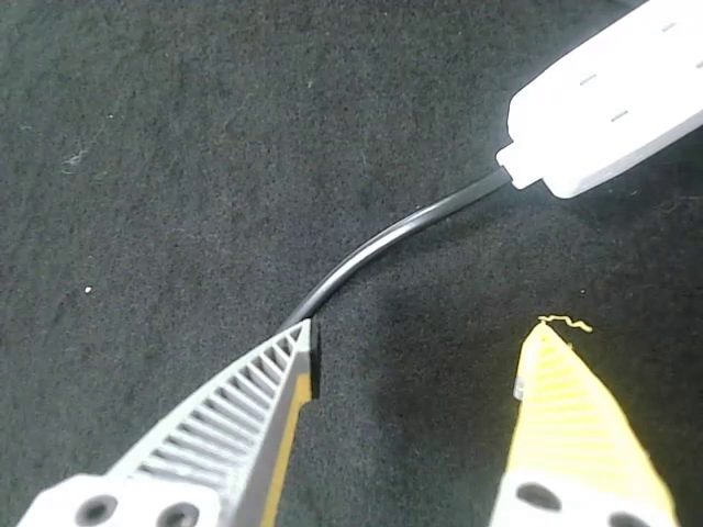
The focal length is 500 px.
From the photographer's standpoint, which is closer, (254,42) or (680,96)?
(680,96)

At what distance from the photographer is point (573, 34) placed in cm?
14.2

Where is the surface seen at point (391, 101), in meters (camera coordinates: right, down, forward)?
(0.016, -0.048, 0.154)

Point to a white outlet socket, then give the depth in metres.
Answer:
(604,109), 0.117 metres

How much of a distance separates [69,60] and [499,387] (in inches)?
7.67

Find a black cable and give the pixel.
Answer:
(383, 238)

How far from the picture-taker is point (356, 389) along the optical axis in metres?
0.143

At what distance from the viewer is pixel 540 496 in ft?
0.235

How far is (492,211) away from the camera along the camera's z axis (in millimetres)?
140

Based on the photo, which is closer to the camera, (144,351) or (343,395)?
(343,395)

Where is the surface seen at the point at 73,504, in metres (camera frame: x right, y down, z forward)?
(-0.038, 0.035, 0.072)

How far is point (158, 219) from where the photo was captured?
172 millimetres

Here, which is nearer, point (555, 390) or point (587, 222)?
point (555, 390)

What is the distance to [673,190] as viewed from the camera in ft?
0.422

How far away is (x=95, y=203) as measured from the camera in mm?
180

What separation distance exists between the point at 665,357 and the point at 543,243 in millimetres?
40

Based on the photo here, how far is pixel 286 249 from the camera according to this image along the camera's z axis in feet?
0.514

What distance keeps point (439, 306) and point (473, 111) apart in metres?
0.058

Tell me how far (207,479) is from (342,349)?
0.071m
